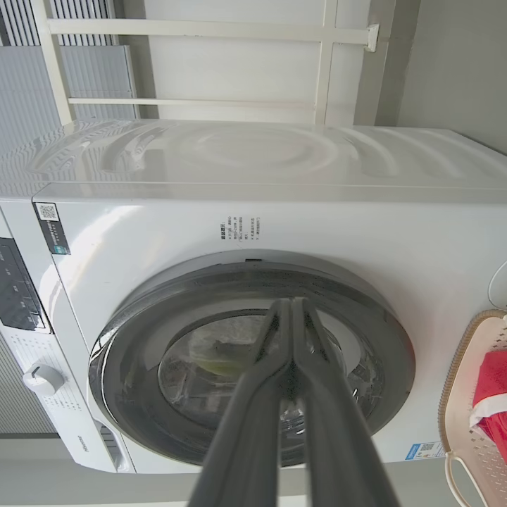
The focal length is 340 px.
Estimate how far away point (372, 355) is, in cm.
46.8
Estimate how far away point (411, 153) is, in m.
0.556
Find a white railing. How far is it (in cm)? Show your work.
Position in the image: (324, 34)
Opposite edges: (45, 62), (331, 62)
Span in the image = 331 - 45 = 286 px
Real span ≈ 79.3 cm
Depth = focal length × real span / span in the image = 340 × 79.3 / 286 = 94.3 cm
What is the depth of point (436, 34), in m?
0.815
